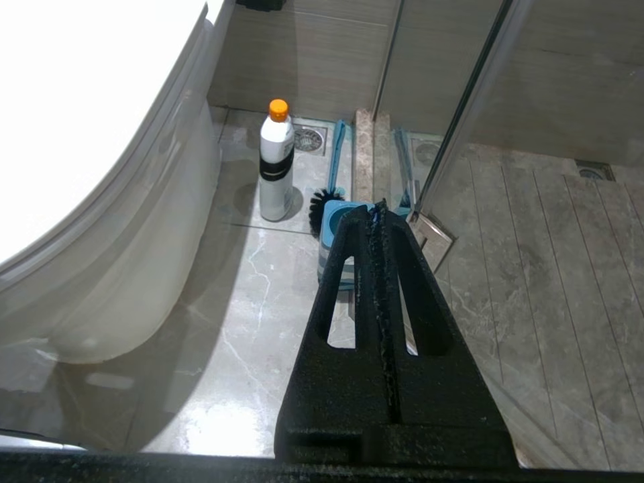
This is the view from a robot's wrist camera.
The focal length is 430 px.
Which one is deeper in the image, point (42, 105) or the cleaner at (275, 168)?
The cleaner at (275, 168).
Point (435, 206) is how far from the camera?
529 millimetres.
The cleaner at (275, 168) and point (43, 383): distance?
526 millimetres.
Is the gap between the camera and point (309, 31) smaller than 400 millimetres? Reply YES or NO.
NO.
